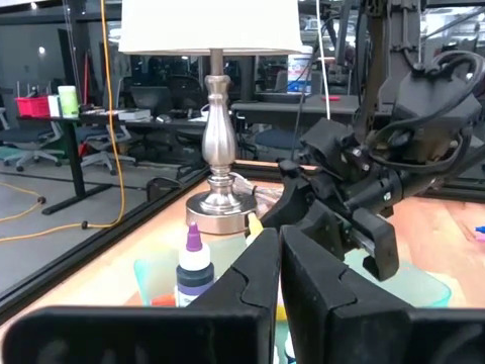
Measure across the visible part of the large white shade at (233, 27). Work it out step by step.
True size ≈ 26.2 cm
Opposite edges: (122, 27), (298, 27)
Size in the image = 298 - 122 = 176 px
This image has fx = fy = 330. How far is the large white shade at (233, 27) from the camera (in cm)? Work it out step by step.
Depth = focal length × true size / size in the image = 330 × 26.2 / 176 = 49.1 cm
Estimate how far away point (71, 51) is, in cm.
297.0
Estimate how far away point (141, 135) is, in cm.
312.0
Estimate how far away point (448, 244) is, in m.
0.492
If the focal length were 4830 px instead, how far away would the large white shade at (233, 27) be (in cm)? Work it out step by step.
Depth = focal length × true size / size in the image = 4830 × 26.2 / 176 = 719.0 cm
